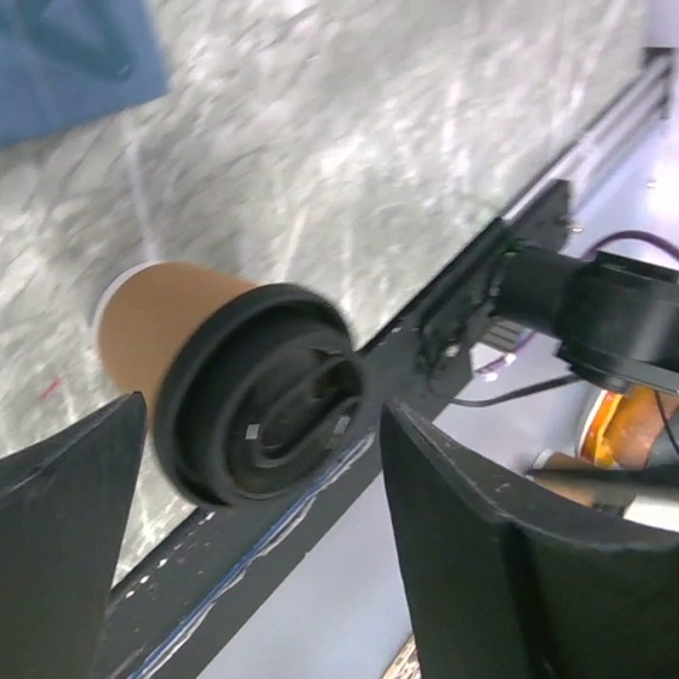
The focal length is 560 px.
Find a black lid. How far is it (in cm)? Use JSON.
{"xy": [260, 396], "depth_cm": 17.9}
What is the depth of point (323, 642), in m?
0.506
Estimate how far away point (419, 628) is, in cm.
10.3
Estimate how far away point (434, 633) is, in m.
0.093
